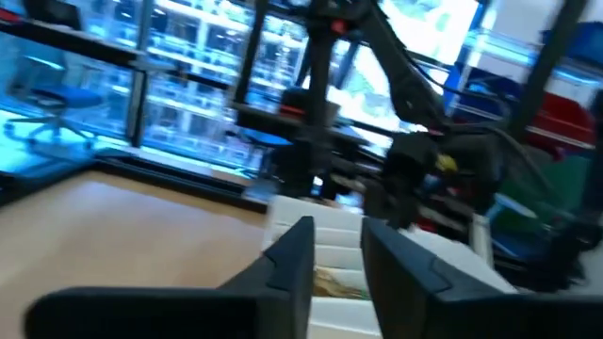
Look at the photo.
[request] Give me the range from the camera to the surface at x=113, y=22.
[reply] 2802 millimeters
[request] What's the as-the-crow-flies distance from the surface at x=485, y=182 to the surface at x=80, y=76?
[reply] 3696 millimeters
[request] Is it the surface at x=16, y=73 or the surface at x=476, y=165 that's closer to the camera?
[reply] the surface at x=476, y=165
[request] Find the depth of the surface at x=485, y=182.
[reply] 393 millimeters
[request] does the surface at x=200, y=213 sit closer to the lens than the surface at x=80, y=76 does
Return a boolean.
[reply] true
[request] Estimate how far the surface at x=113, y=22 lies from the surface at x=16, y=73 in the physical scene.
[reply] 1005 millimeters
